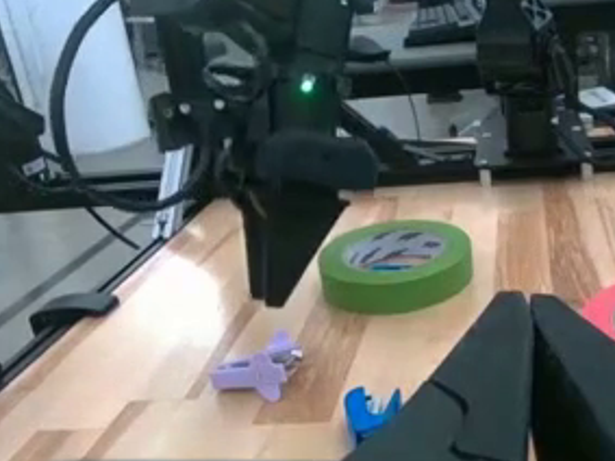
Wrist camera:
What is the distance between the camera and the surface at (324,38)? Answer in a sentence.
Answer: That's 0.438 m.
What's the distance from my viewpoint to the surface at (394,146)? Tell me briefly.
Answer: 0.755 m.
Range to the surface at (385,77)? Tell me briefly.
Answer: 1.142 m or so.
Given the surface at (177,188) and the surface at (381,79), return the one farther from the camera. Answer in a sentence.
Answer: I'd go with the surface at (381,79).
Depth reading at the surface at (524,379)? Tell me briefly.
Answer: Estimated at 0.073 m.
